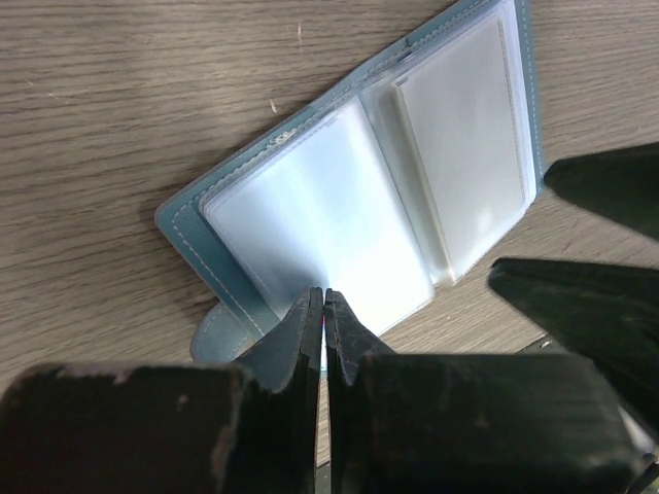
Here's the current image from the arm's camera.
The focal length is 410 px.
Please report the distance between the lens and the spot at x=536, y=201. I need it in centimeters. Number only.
21.5
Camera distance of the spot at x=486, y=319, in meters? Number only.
0.233
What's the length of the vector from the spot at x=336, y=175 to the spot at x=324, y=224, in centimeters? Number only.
1.7
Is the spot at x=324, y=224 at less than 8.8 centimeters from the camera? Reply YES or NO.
NO
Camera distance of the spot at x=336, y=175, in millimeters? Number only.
135
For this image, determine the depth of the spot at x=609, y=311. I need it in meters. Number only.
0.102
